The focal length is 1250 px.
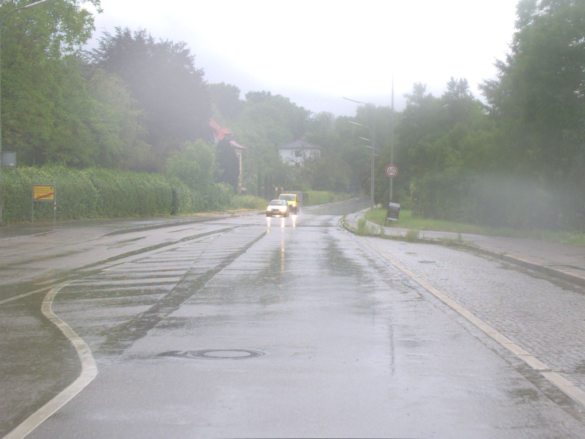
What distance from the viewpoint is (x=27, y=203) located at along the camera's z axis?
171 ft

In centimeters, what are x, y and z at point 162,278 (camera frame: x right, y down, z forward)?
(-237, 107, 2290)

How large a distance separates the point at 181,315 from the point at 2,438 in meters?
8.02

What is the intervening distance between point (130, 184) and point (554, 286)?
155 ft

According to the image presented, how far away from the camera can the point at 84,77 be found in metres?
75.5

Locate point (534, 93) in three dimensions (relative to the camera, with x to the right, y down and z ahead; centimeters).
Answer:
(880, -456, 4537)

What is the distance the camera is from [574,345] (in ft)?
44.3

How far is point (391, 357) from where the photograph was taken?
6229cm

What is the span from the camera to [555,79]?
43.9 meters

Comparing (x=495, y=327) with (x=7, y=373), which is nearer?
(x=7, y=373)

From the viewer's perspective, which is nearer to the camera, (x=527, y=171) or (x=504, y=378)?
(x=504, y=378)

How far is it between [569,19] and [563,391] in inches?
1387

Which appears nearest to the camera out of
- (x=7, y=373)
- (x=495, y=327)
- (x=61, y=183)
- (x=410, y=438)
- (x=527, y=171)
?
(x=410, y=438)

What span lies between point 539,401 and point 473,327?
544 centimetres

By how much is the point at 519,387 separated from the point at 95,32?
58880 mm

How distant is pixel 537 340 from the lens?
45.5ft

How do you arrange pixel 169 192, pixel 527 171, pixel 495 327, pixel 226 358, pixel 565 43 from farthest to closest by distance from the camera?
pixel 169 192 > pixel 527 171 > pixel 565 43 > pixel 495 327 > pixel 226 358

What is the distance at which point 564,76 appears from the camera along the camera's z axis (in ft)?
144

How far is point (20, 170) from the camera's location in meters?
52.8

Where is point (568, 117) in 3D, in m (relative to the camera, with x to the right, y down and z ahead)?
(9.65, -3.55, 43.63)

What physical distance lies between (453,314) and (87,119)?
52.9m

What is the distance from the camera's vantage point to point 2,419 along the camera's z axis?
8.60 m

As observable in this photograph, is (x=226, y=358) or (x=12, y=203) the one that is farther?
(x=12, y=203)
